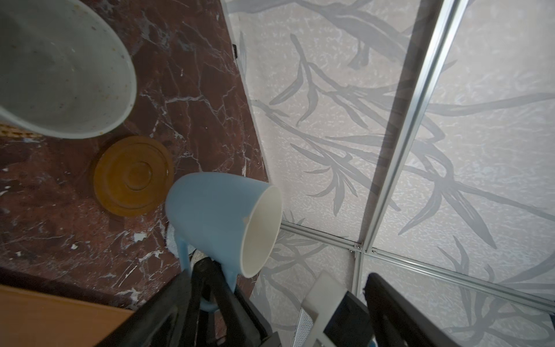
does the white cup @ [68, 80] fall within 49 cm of gripper tips
(yes/no)
Yes.

